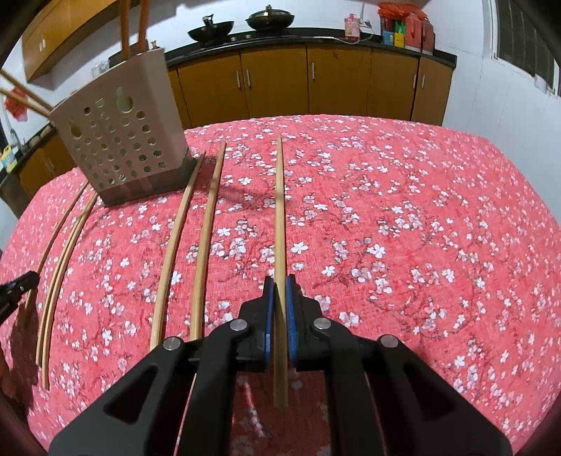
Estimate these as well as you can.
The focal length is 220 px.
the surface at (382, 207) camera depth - 17.0 centimeters.
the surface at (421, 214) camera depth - 16.2 centimeters.
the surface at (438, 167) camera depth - 21.2 centimeters.
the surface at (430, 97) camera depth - 109.6 centimeters.
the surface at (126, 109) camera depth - 13.0 centimeters.
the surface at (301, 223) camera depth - 16.4 centimeters.
